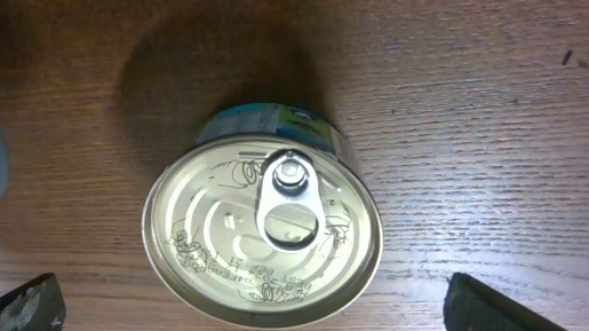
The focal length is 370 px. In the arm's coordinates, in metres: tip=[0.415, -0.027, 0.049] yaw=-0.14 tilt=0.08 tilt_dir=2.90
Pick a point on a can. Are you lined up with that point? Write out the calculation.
Can: pixel (262, 233)
Going straight down, the gripper lands at: (263, 232)
Error right in the picture ≈ 0.000 m
Error up in the picture ≈ 0.000 m
Picture right, in the arm's axes = (cos(yaw), sin(yaw)) = (cos(-0.14), sin(-0.14)) = (0.990, -0.140)
Picture up, in the arm's axes = (-sin(yaw), cos(yaw)) = (0.140, 0.990)
Move = error right × picture right + error up × picture up = 0.000 × (0.990, -0.140) + 0.000 × (0.140, 0.990) = (0.000, 0.000) m
Target = tip + move = (0.415, -0.027) + (0.000, 0.000) = (0.415, -0.027) m
Distance to move = √(0.000² + 0.000²) = 0.000 m
Lined up (within 0.02 m)? 0.000 < 0.02, so yes
